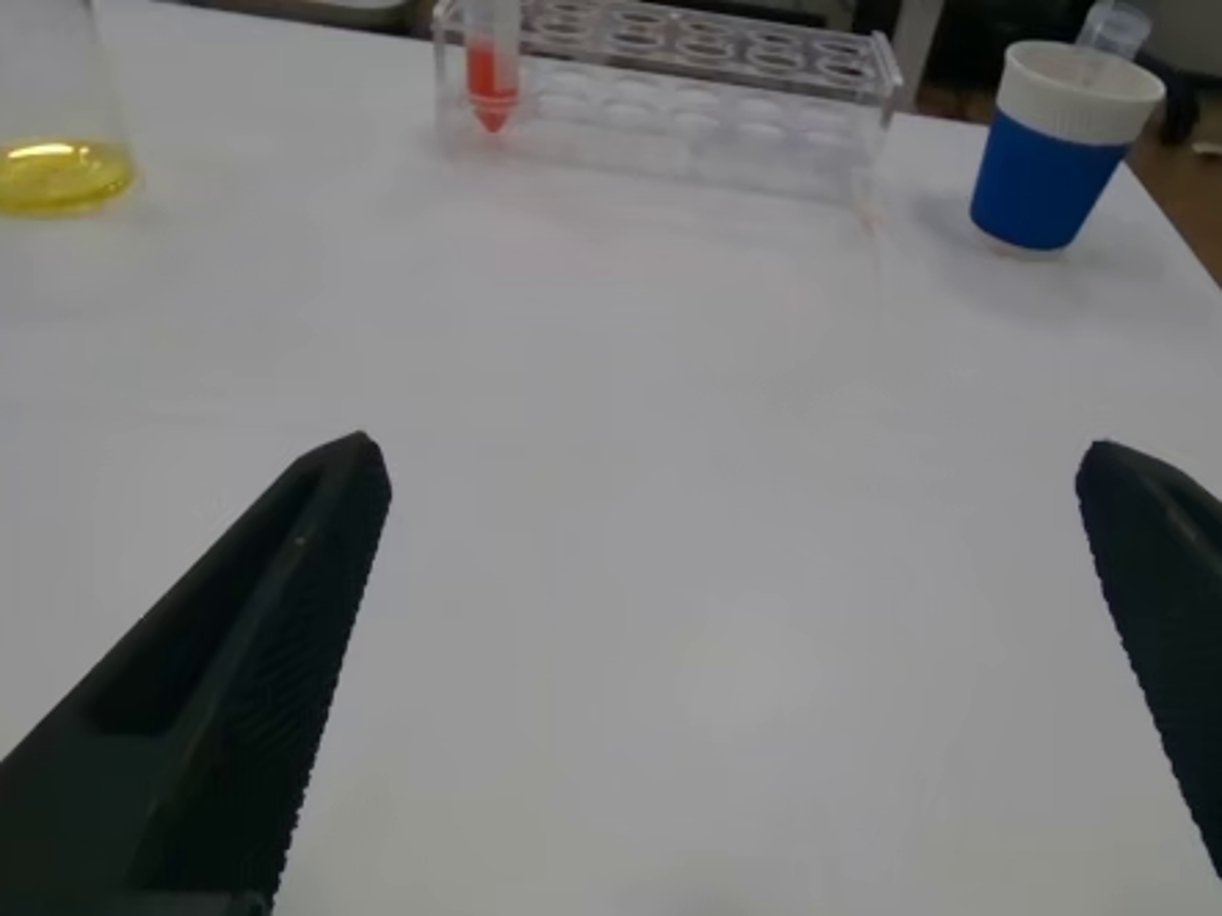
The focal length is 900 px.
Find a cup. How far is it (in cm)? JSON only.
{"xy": [1079, 97], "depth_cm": 41.6}
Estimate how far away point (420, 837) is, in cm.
22.6
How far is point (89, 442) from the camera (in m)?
0.308
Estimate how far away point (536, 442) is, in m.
0.336
